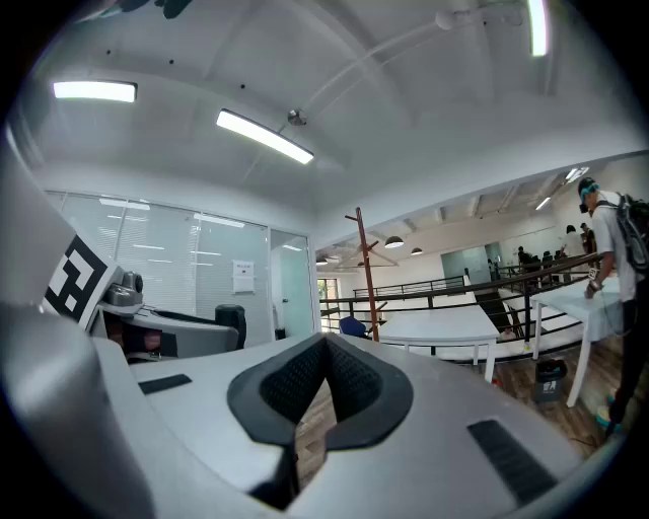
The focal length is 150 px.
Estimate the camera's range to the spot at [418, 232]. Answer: 6.81 metres
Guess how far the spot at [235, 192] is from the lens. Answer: 2.26 metres
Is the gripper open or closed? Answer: The gripper looks open, with a gap between its two dark fingers.
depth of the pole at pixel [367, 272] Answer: 0.95 metres
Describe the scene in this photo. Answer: This is a wide fisheye view of a bright indoor space with white walls, ceiling lights and glass partitions on the left. White tables stand near a dark railing, and a person wearing a backpack stands beside one of them on the right. Parts of the gripper fill the foreground.
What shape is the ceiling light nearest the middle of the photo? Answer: A long, narrow rectangle
